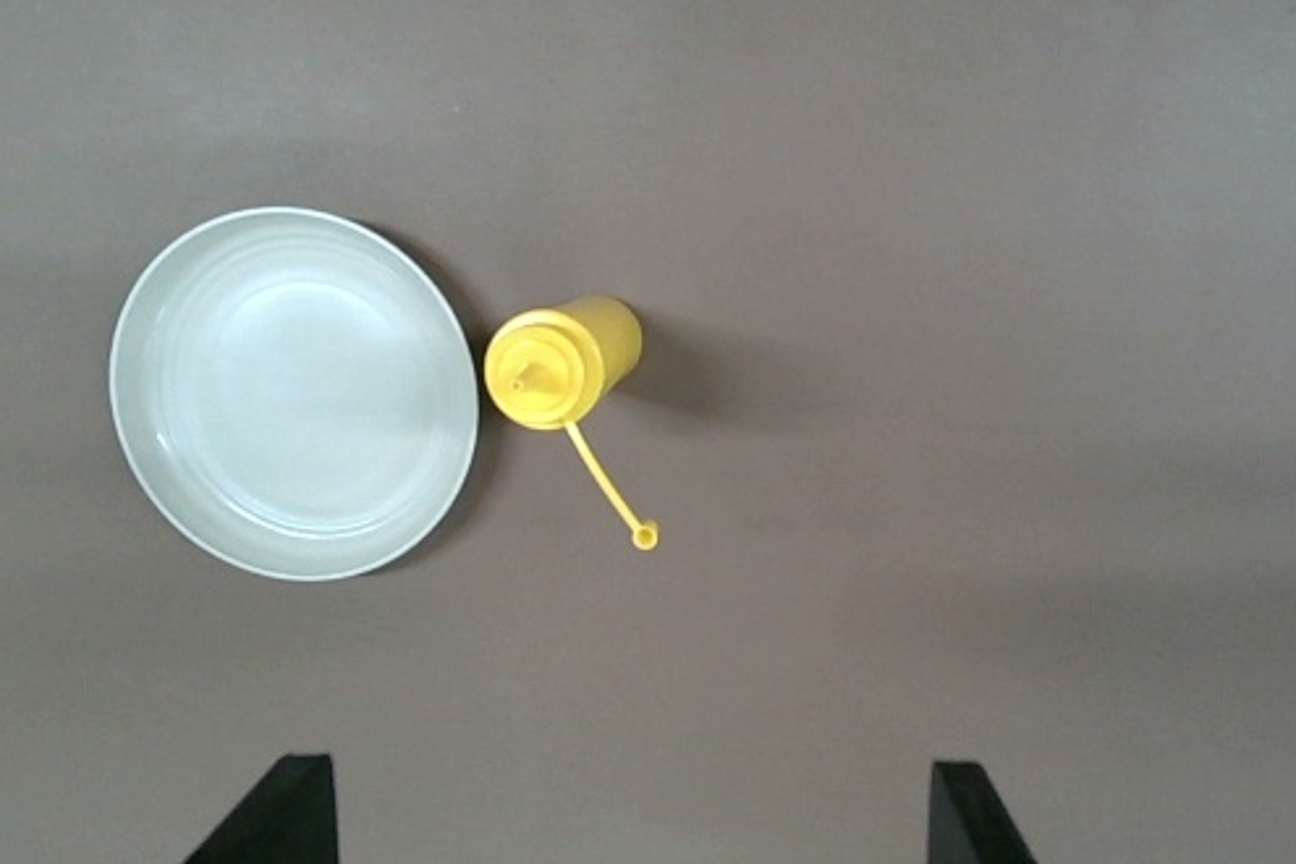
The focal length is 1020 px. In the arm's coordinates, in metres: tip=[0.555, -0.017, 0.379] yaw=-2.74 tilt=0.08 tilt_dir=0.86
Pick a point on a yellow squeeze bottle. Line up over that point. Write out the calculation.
Yellow squeeze bottle: pixel (556, 360)
Where the gripper would land: (734, 419)
Error right in the image: about -0.063 m
Error up in the image: about 0.047 m
Image right, in the arm's axes = (cos(yaw), sin(yaw)) = (cos(-2.74), sin(-2.74)) = (-0.920, -0.391)
Image up, in the arm's axes = (-sin(yaw), cos(yaw)) = (0.391, -0.920)
Move = error right * image right + error up * image up = -0.063 * (-0.920, -0.391) + 0.047 * (0.391, -0.920) = (0.076, -0.019) m
Goal = tip + move = (0.555, -0.017) + (0.076, -0.019) = (0.631, -0.036) m
Length of the move = sqrt(0.076^2 + (-0.019)^2) = 0.078 m
Lined up before the move (within 0.02 m)? 0.078 >= 0.02, so no
